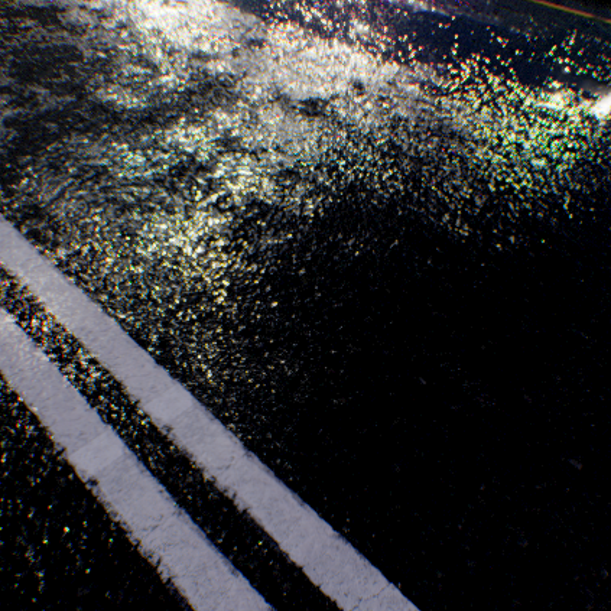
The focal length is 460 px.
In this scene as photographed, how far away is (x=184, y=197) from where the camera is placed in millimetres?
2424

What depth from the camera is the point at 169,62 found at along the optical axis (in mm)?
3687

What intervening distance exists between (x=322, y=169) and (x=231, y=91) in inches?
44.9

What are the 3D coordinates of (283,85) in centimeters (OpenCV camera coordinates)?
(-13, -151, 347)

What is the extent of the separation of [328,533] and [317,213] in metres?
1.56

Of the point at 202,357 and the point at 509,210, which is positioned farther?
the point at 509,210

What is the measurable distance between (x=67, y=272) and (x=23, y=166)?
929mm

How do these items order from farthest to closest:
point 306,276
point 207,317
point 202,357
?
point 306,276 > point 207,317 > point 202,357

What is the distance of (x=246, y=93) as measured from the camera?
132 inches

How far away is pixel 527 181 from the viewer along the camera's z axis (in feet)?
8.63

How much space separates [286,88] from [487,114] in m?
1.40

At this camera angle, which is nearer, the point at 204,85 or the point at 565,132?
the point at 565,132

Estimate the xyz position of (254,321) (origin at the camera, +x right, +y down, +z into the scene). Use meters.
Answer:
(-0.19, 0.07, 1.81)

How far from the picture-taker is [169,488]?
1.32m

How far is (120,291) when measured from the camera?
6.33ft

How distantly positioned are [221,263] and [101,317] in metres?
0.52

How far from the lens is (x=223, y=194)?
2452mm

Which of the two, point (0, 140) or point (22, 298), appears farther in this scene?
point (0, 140)

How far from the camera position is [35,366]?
165 cm

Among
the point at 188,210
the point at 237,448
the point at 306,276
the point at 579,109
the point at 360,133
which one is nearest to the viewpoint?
the point at 237,448

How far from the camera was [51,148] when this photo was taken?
2.74 metres

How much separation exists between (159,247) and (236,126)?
3.99 ft

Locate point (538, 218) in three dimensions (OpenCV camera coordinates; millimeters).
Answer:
(1206, -440, 2362)
